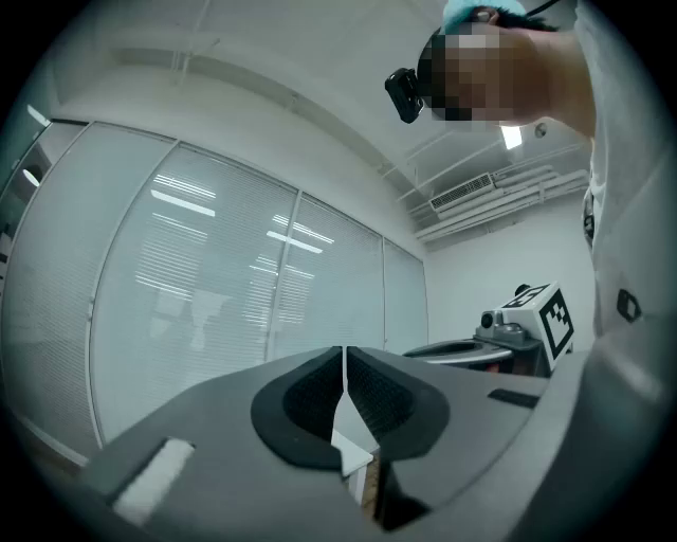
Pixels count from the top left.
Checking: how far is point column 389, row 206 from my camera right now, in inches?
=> 84.2 in.
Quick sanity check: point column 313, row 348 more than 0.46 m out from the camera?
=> Yes.
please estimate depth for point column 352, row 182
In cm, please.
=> 173.4 cm.
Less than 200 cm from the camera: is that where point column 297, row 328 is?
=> Yes.
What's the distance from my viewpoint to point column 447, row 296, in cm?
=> 211.3 cm.
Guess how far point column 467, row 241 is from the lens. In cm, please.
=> 214.0 cm.
